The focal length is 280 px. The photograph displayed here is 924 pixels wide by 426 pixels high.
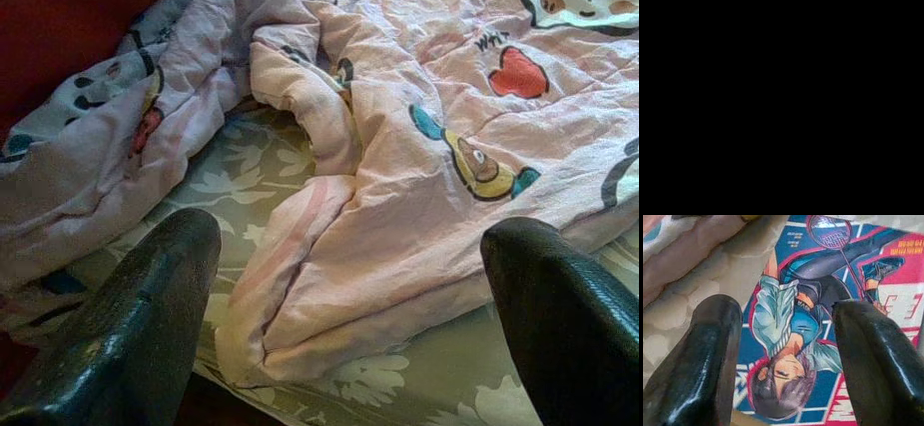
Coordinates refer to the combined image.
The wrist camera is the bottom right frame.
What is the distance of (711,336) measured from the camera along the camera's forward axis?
70mm

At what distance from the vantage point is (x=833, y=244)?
10.37 inches

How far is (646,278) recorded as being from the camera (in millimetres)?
258

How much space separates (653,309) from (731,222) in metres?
0.120

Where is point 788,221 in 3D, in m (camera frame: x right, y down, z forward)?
(0.004, -0.101, 0.272)

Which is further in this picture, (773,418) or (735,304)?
(773,418)

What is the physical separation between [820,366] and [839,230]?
0.456 ft

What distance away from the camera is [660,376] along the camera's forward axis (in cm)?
6.3

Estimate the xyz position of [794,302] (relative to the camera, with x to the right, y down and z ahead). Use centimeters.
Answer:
(0.9, -1.6, 24.6)

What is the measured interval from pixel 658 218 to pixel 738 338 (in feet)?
0.850

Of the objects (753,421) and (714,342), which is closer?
(714,342)

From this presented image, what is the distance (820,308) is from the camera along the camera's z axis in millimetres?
239

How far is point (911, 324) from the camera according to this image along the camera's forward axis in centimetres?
22.0

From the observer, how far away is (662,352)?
10.24 inches

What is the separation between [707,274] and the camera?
28.3cm

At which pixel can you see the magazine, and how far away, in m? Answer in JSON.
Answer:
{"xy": [802, 325], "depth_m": 0.236}

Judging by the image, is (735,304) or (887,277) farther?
(887,277)

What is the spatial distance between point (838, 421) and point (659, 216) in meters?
0.272
